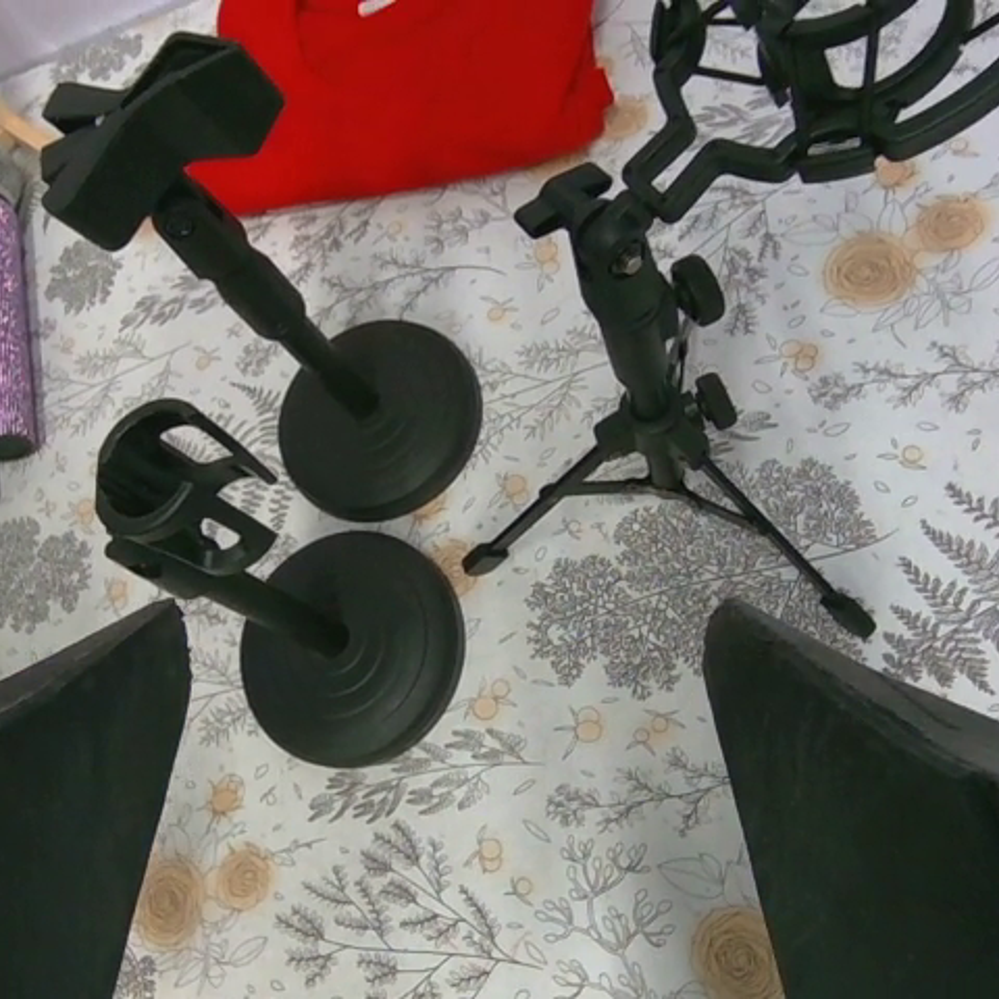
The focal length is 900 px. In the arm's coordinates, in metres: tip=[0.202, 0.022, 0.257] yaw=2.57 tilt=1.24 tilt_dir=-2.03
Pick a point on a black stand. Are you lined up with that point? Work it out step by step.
Black stand: pixel (352, 646)
Where the gripper would land if it went straight down: (649, 749)
Offset right in the image ≈ -0.128 m
Offset up in the image ≈ 0.048 m
Image right, in the arm's axes = (cos(yaw), sin(yaw)) = (cos(2.57), sin(2.57)) = (-0.841, 0.541)
Image up, in the arm's axes = (-sin(yaw), cos(yaw)) = (-0.541, -0.841)
Move = offset right × image right + offset up × image up = -0.128 × (-0.841, 0.541) + 0.048 × (-0.541, -0.841) = (0.082, -0.110) m
Target = tip + move = (0.202, 0.022) + (0.082, -0.110) = (0.284, -0.088) m
Length of the move = √(0.082² + (-0.110)²) = 0.137 m
Lined up (within 0.02 m)? 0.137 ≥ 0.02, so no
